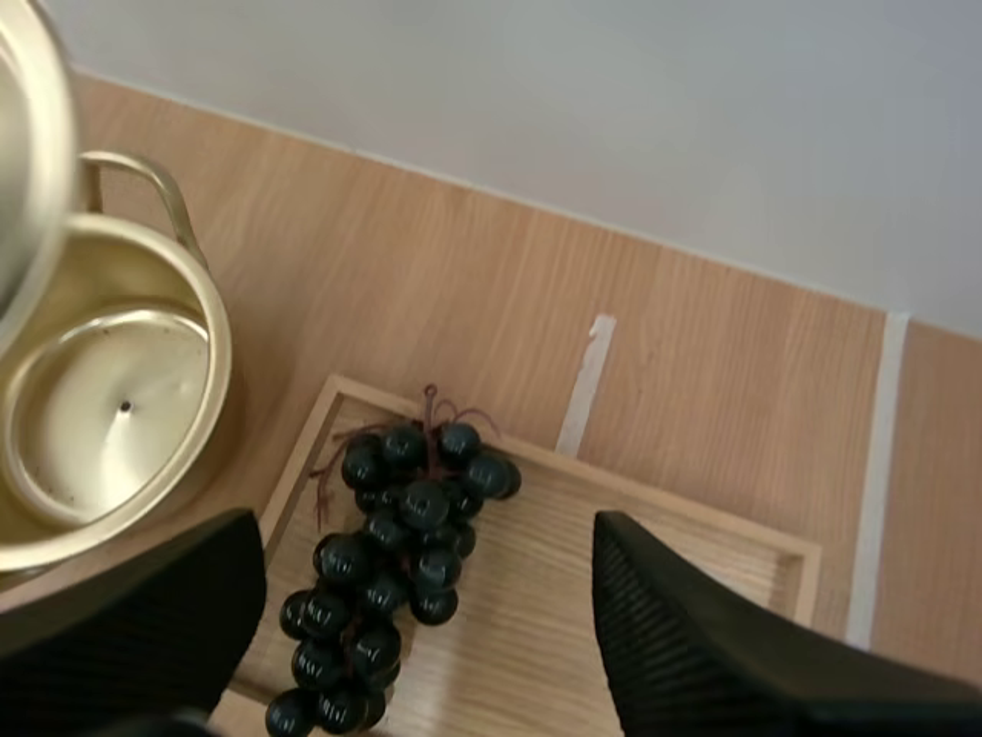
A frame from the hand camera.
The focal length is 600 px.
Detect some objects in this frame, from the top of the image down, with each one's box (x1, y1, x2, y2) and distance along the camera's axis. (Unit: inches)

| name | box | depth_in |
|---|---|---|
| gold pot lid | [0, 0, 78, 356] | 6.5 |
| gold metal pot | [0, 152, 232, 574] | 12.9 |
| wooden tray | [213, 376, 821, 737] | 11.1 |
| dark grape bunch | [265, 387, 522, 737] | 9.9 |

